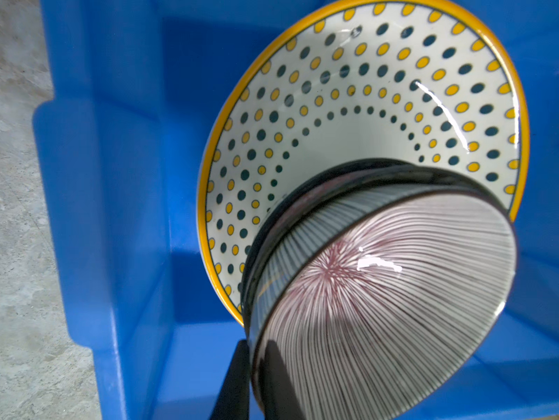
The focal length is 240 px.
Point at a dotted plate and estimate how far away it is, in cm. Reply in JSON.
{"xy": [389, 79], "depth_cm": 14.2}
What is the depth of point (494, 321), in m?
0.112
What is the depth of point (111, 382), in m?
0.103
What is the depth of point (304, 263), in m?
0.079
